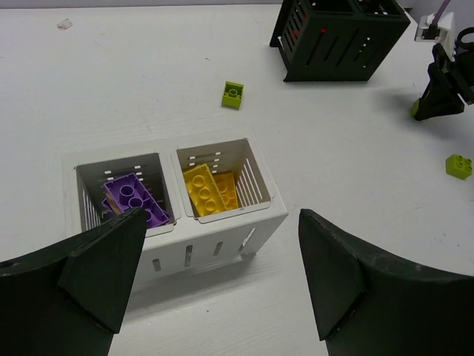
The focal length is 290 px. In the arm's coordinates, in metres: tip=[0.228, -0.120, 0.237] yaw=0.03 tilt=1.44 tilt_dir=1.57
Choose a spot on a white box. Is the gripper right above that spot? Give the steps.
White box: at (191, 241)
Spot straight below the gripper: (191, 294)
Offset right in the image ≈ -0.009 m
Offset up in the image ≈ 0.021 m
Image right, in the arm's axes = (cos(yaw), sin(yaw)) = (cos(0.03), sin(0.03)) = (1.000, 0.030)
Image up, in the arm's axes = (-sin(yaw), cos(yaw)) = (-0.030, 1.000)
Move = offset right × image right + offset up × image up = -0.009 × (1.000, 0.030) + 0.021 × (-0.030, 1.000) = (-0.010, 0.021) m
Goal = tip + move = (0.228, -0.120) + (-0.010, 0.021) = (0.218, -0.099) m
Length of the move = √((-0.010)² + 0.021²) = 0.023 m
Lined up (within 0.02 m)? 0.023 ≥ 0.02, so no
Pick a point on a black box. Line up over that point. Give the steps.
Black box: at (328, 40)
Spot straight below the gripper: (191, 294)
Offset right in the image ≈ 0.192 m
Offset up in the image ≈ 0.388 m
Image right, in the arm's axes = (cos(yaw), sin(yaw)) = (cos(0.03), sin(0.03)) = (1.000, 0.030)
Image up, in the arm's axes = (-sin(yaw), cos(yaw)) = (-0.030, 1.000)
Move = offset right × image right + offset up × image up = 0.192 × (1.000, 0.030) + 0.388 × (-0.030, 1.000) = (0.180, 0.394) m
Goal = tip + move = (0.228, -0.120) + (0.180, 0.394) = (0.408, 0.274) m
Length of the move = √(0.180² + 0.394²) = 0.433 m
Lined up to begin with (within 0.02 m)? 0.433 ≥ 0.02, so no
